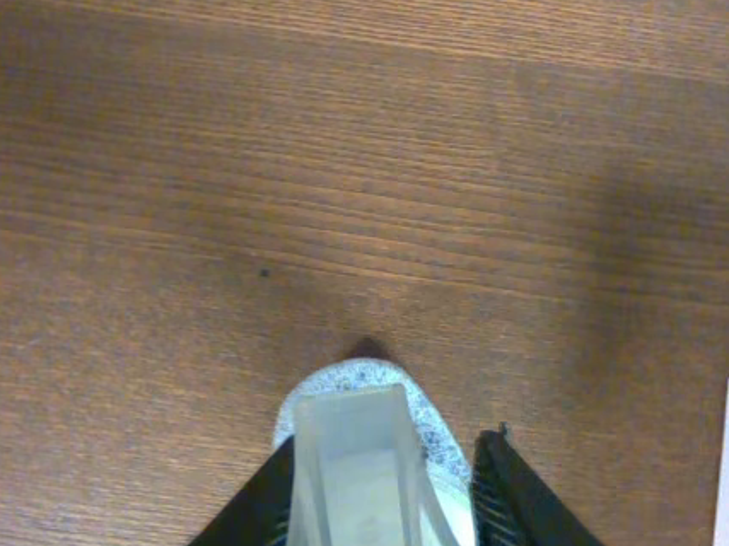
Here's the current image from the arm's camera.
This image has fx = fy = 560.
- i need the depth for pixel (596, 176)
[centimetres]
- 23.8 centimetres.
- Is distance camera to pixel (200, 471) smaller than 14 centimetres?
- No.
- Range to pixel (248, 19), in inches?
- 10.1 inches.
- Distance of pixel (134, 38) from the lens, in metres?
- 0.258 metres.
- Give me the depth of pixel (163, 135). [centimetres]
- 25.0 centimetres.
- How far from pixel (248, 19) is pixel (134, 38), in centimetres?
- 5.3 centimetres.
